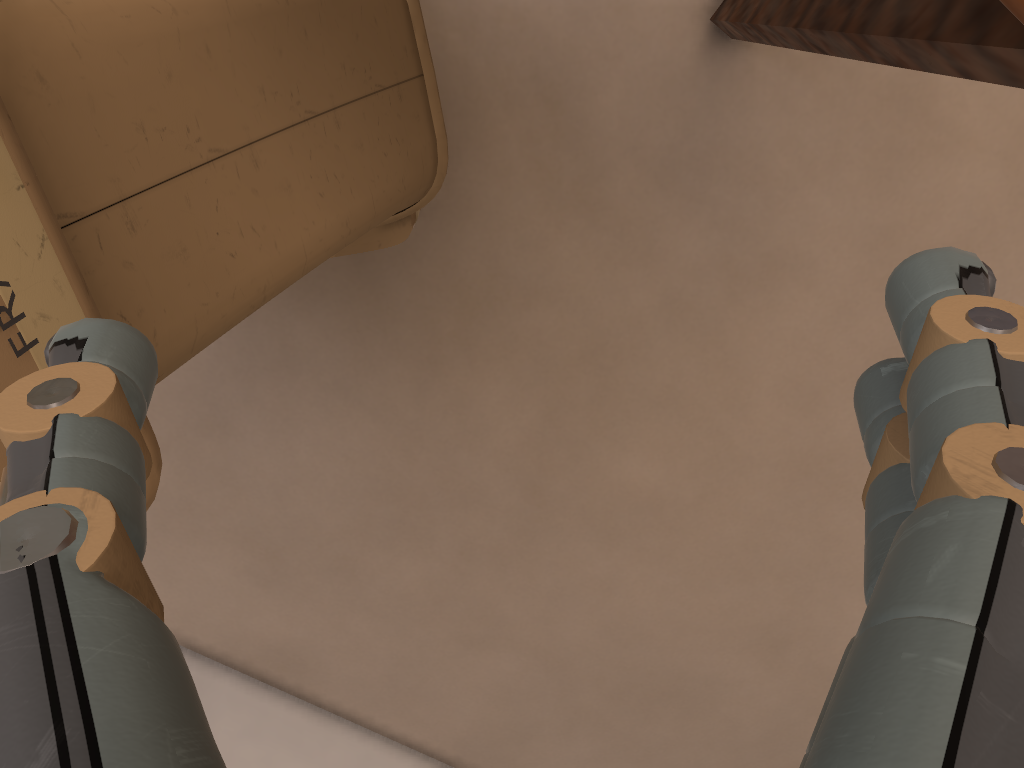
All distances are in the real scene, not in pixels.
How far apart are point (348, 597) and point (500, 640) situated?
0.317m

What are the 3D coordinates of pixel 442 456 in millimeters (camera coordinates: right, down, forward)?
(-122, 127, 1300)

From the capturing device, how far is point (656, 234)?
1120mm

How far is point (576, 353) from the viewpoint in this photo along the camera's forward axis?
1210 mm

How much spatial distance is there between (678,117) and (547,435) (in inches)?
21.59

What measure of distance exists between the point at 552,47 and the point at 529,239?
0.266 meters

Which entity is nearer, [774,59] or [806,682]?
[774,59]

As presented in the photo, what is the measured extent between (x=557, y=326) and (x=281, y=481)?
56.8cm

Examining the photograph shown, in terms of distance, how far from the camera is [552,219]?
110.9 cm

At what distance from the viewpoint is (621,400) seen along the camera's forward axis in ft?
4.101

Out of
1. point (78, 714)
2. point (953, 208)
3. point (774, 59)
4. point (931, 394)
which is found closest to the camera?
point (78, 714)

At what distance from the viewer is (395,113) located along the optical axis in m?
0.717

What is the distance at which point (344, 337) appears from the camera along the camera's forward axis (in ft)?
3.923

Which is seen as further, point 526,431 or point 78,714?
point 526,431

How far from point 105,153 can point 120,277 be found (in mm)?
58

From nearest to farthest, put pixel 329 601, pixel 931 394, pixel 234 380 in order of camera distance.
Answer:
pixel 931 394 < pixel 234 380 < pixel 329 601

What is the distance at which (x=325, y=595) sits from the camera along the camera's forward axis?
4.746 feet

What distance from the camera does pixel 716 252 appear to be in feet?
3.716

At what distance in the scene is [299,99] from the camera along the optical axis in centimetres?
54.9

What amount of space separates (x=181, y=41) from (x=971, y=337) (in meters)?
0.443

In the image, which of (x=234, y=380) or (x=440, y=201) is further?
(x=234, y=380)

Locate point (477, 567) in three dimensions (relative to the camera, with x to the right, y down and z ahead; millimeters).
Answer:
(-66, 350, 1415)

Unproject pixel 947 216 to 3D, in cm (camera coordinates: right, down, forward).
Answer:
(65.0, -25.0, 110.8)
